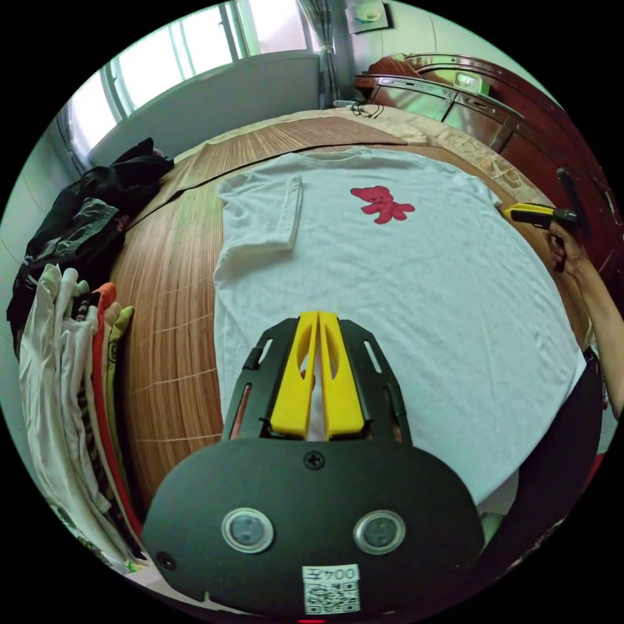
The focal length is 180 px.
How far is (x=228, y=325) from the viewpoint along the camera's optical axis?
214 mm

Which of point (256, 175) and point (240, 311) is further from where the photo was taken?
point (256, 175)

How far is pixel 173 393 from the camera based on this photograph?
0.185m

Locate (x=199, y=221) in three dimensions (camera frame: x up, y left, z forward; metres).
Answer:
(0.210, 0.253, 0.322)

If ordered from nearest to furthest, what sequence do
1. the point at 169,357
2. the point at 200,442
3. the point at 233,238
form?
the point at 200,442 < the point at 169,357 < the point at 233,238

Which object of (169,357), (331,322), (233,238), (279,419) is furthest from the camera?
(233,238)

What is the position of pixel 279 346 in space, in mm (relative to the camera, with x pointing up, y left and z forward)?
(-15, 18, 93)

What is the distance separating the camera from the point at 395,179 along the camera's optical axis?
0.321m

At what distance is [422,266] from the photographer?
8.82 inches

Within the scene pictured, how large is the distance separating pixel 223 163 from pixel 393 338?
760 millimetres

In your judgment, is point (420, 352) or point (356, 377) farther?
point (420, 352)

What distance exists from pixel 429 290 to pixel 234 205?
0.382 meters

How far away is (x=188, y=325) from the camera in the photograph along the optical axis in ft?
0.738

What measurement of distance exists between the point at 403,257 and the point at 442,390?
0.180m

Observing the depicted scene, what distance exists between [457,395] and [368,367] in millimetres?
166

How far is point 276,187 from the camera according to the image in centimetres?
33.0

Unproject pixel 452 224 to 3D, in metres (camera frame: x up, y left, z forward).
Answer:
(0.173, -0.254, 0.255)

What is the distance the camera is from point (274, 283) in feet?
0.766

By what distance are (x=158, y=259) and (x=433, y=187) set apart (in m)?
0.643

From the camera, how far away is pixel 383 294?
0.699 ft

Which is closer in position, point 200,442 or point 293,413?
point 293,413

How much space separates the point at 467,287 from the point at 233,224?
1.288 ft

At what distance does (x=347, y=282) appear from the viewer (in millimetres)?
225
